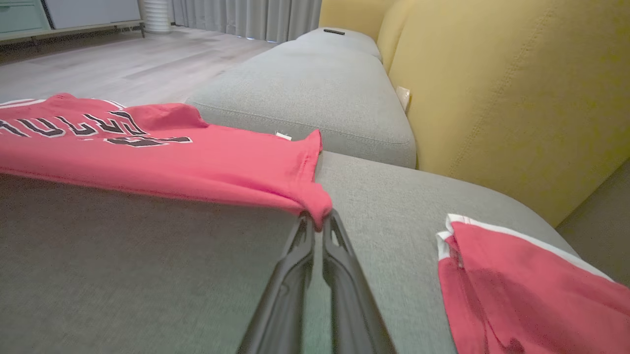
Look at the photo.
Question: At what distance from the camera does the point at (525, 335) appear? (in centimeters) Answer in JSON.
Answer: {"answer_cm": 14.1}

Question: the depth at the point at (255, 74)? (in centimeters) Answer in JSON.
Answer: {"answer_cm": 63.6}

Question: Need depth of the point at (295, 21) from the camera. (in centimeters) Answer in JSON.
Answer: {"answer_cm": 313.2}

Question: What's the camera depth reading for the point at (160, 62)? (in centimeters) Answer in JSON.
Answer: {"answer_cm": 182.5}

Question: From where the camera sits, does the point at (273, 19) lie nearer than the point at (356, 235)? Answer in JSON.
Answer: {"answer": false}

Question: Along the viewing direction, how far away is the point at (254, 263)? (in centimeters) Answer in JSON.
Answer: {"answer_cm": 17.8}

